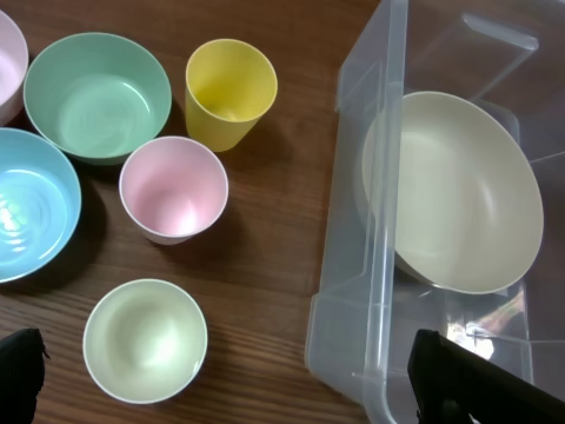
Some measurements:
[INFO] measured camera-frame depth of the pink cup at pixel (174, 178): 0.333 m.
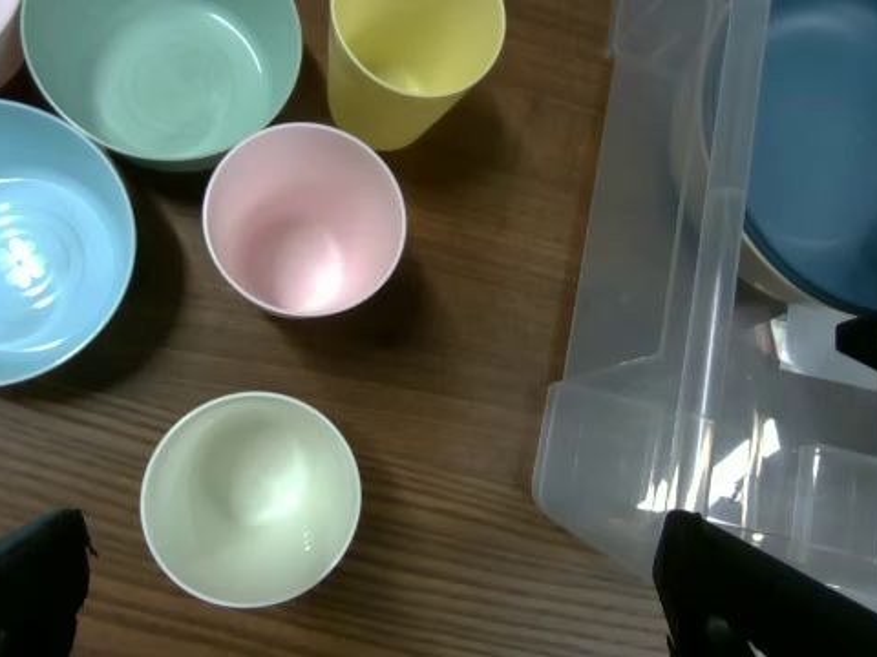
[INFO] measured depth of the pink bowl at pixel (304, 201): 0.287 m.
